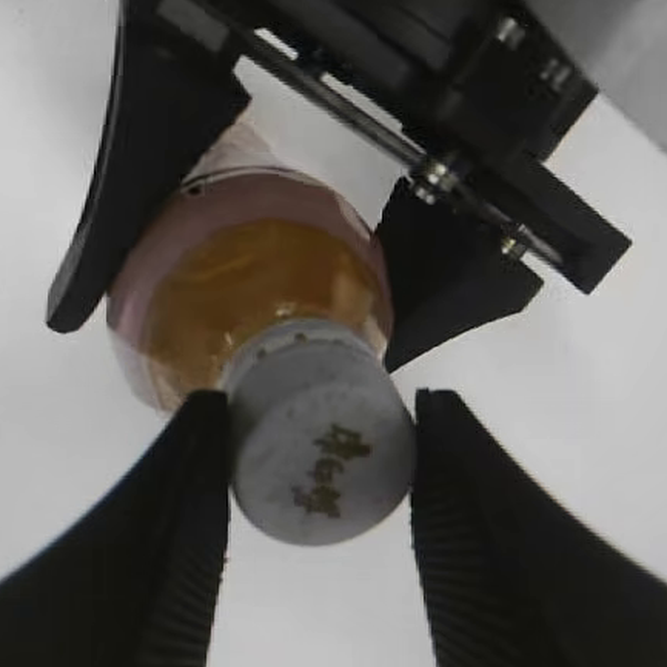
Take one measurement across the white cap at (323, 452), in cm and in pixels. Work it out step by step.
Actual span ~ 3.6 cm
Edges: (313, 321), (330, 542)
Span in pixels = sqrt((330 - 313)**2 + (542 - 321)**2) = 222 px
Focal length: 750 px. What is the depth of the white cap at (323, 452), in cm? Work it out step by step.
Depth = focal length * actual span / span in pixels = 750 * 3.6 / 222 = 12.2 cm
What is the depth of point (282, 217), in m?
0.15
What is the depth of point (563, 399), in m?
0.41
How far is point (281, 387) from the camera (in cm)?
11.3
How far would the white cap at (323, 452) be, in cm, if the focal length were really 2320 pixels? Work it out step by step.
Depth = focal length * actual span / span in pixels = 2320 * 3.6 / 222 = 37.6 cm
